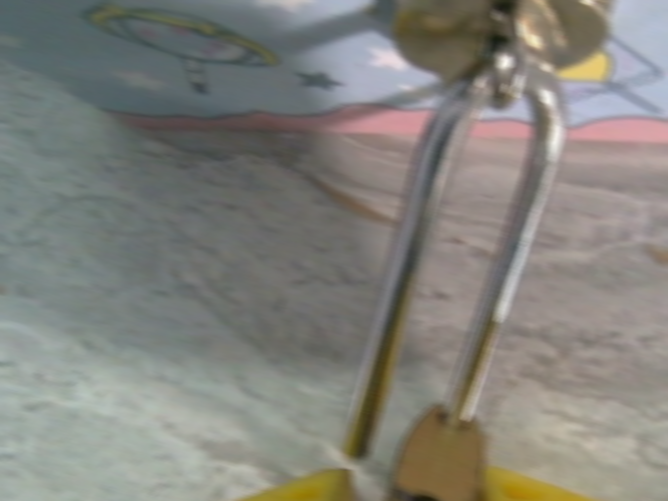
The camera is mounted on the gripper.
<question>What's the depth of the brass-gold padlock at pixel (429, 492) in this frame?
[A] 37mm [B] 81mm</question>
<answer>[B]</answer>
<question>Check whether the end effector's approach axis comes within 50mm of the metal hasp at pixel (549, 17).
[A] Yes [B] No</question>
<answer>[B]</answer>
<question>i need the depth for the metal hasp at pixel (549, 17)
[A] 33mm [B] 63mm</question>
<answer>[B]</answer>
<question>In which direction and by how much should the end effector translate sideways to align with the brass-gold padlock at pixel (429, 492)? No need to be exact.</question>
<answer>Right: 3mm.</answer>
